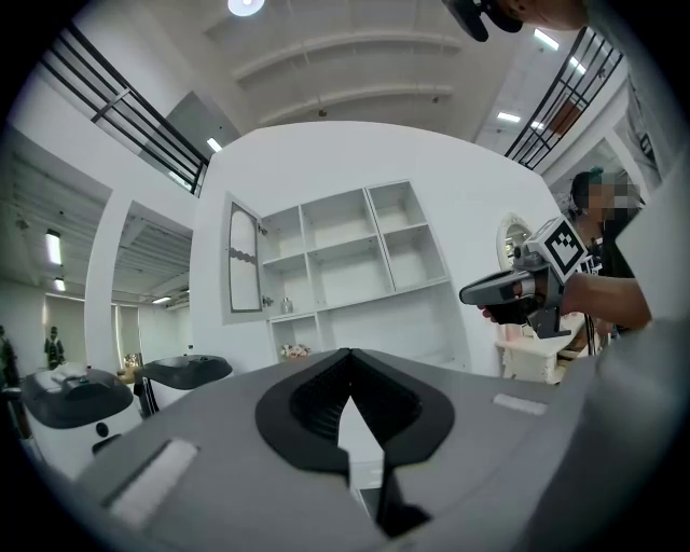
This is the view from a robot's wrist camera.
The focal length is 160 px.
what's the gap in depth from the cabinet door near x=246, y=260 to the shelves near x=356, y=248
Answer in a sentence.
My estimate is 8.2 inches.
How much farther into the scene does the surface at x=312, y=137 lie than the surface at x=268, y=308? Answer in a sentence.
The surface at x=312, y=137 sits 20.6 inches further back.
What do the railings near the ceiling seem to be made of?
They seem to be made of dark-painted metal.
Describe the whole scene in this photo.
A fisheye view shows a bright room with white walls, a white shelving unit with an open door, and two basins with dark tops on the left. On the right, a person's arm reaches in holding a handheld device with a black-and-white marker on it, and another person is in the background. Dark railings run along the upper level on both sides.
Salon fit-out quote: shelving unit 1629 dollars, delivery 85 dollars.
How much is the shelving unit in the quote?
1629 dollars
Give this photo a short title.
Gripper view of a white shelving unit
